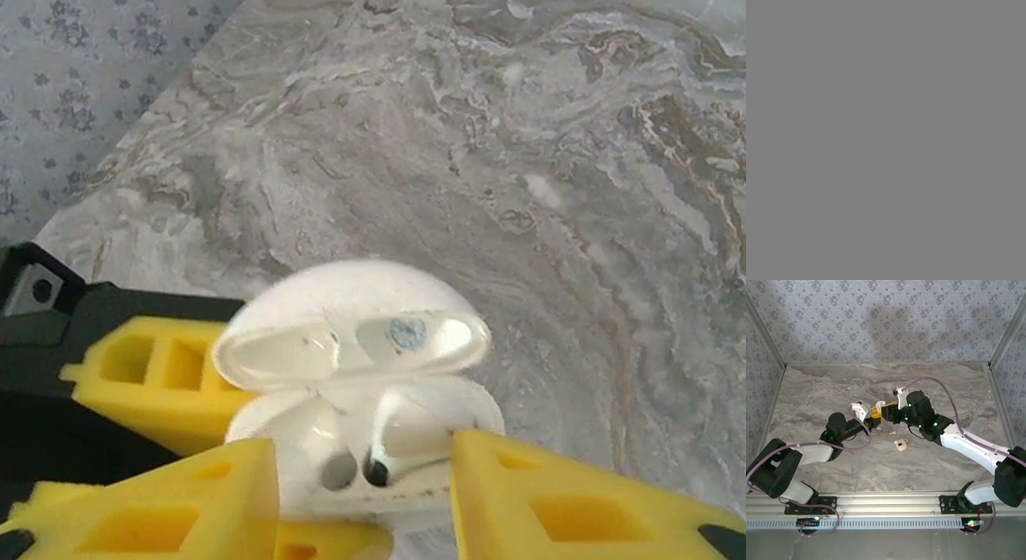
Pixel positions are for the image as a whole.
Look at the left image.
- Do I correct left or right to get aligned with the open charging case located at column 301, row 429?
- For alignment with the open charging case located at column 301, row 429, the direction of travel is left.
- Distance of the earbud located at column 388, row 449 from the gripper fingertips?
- From the fingertips, the distance to the earbud located at column 388, row 449 comes to 0.4 cm.
